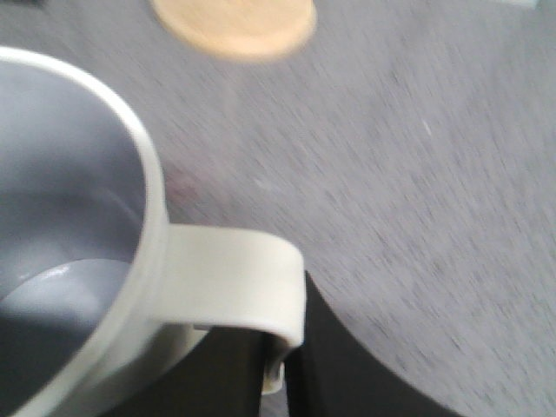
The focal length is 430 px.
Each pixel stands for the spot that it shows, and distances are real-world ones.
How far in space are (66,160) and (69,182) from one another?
0.013 meters

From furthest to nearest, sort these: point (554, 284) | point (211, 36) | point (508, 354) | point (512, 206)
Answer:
point (211, 36), point (512, 206), point (554, 284), point (508, 354)

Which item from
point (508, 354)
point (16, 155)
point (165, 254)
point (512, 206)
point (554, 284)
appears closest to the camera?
point (165, 254)

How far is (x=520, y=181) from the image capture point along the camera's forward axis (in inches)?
12.08

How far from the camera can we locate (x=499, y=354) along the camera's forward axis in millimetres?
228

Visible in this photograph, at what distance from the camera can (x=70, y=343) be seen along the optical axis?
6.90 inches

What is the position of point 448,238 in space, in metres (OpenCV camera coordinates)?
(0.108, 0.025, 0.267)

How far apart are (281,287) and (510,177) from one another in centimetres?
27.7

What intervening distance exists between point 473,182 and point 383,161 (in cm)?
6.4

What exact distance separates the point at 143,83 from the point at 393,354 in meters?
0.240

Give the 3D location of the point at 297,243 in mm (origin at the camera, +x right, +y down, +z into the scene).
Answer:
(13, 26, 249)

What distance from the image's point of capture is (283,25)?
0.359 metres

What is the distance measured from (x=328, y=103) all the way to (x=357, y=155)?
52 millimetres

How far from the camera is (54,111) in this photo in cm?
11.2

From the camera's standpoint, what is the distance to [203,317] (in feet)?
0.272

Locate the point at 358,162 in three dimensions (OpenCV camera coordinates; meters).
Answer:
(0.057, -0.025, 0.293)

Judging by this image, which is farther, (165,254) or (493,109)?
(493,109)

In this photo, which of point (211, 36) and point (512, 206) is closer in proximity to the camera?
point (512, 206)

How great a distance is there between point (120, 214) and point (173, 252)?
0.237 feet

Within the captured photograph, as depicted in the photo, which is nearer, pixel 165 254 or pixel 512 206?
pixel 165 254

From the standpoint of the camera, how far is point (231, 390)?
6.2cm

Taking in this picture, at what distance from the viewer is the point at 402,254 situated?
10.07 inches

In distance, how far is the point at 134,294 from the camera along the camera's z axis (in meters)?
0.074
